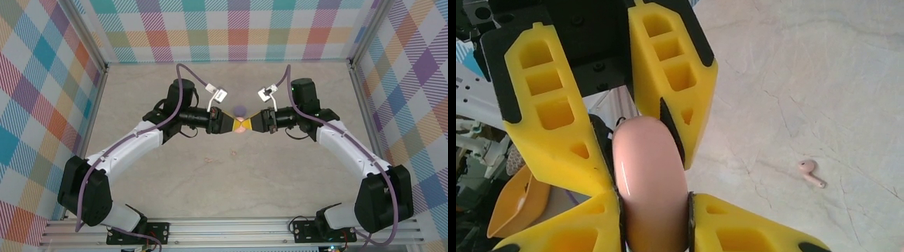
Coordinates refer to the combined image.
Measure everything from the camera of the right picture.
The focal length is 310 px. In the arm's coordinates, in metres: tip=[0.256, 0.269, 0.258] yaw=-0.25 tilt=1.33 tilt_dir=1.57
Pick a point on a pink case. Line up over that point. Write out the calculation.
Pink case: at (648, 189)
Spot straight below the gripper: (656, 211)
Offset right in the picture ≈ 0.009 m (measured parallel to the ground, though from here the point appears left of the landing spot)
Offset up in the picture ≈ -0.001 m
Picture right, in the arm's axes = (cos(yaw), sin(yaw)) = (cos(-0.25), sin(-0.25)) = (0.969, -0.247)
Picture up, in the arm's axes = (-sin(yaw), cos(yaw)) = (0.247, 0.969)
Move = offset right · picture right + offset up · picture up = 0.009 · (0.969, -0.247) + (-0.001) · (0.247, 0.969) = (0.008, -0.003) m
Goal = tip + move = (0.256, 0.269) + (0.008, -0.003) = (0.264, 0.266) m
Distance to move = √(0.008² + (-0.003)²) = 0.009 m
Lined up before moving (within 0.02 m)? 0.009 < 0.02, so yes
